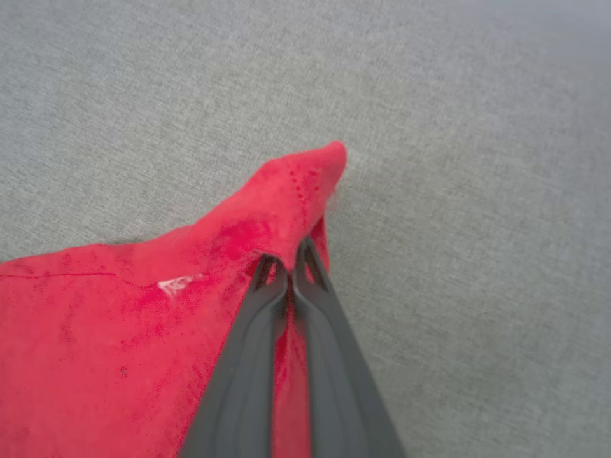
How far would I have to move to get from point (x=21, y=321) to point (x=195, y=34) in a straight line? In millimeters, please. No need to be exact. Reply in plain English. roughly 183mm
At what distance from the camera does point (x=195, y=34) appear? In millimeters, please. No need to be exact. Reply in plain English. Roughly 176mm.
Report the depth value at point (x=519, y=420). In millimeters, please. No need to be exact. Reply in plain English. That's 154mm.
In three-dimensional space, how far apart are point (x=452, y=190) and point (x=419, y=226)? In millimeters, please. No need to be exact. Reply in plain English. 27mm or so.
How far away from the viewer does point (x=387, y=285) sit? In millimeters, please. No need to be exact. Reply in plain English. Roughly 158mm from the viewpoint.
Point (x=101, y=357) and point (x=519, y=420): distance? In millimeters, please. No need to be exact. Reply in plain English. approx 207mm
Tell me the distance from the camera to point (x=452, y=190). In millimeters, please. No need to be exact. Reply in plain English. It's about 168mm away.
What's the camera's distance to point (x=101, y=357)? In millimeters, please. No need to be exact. Reply in plain English. 144mm from the camera.
